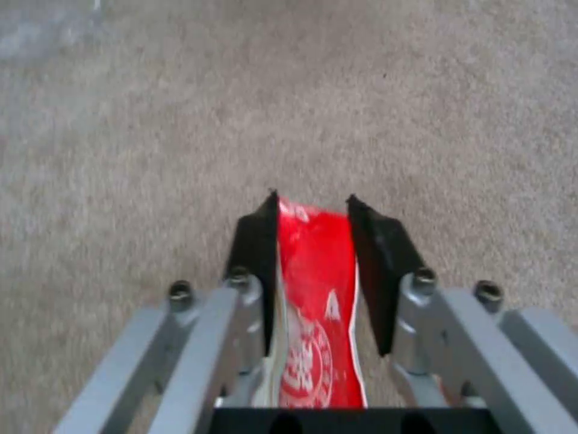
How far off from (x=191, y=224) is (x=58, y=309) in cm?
8.7

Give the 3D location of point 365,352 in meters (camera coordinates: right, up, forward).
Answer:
(0.047, -0.063, 0.182)

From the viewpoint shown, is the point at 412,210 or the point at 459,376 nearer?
the point at 459,376

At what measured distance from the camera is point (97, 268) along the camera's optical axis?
191mm

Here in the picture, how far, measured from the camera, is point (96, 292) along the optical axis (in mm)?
184

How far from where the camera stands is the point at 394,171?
9.70 inches

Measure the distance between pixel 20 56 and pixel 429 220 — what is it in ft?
1.213

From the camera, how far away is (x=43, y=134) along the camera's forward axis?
23.1 cm

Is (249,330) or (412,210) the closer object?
(249,330)

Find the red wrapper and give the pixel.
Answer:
(316,314)

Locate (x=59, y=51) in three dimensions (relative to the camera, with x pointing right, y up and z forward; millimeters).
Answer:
(-213, 115, 269)

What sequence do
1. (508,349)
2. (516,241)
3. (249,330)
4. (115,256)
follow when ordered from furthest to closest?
(516,241), (115,256), (249,330), (508,349)

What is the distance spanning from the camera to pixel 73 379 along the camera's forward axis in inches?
6.43

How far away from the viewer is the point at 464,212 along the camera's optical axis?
0.772 ft

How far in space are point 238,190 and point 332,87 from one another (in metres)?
0.126

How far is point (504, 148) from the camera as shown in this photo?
27.0cm

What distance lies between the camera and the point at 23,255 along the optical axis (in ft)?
0.622

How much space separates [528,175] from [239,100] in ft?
0.859
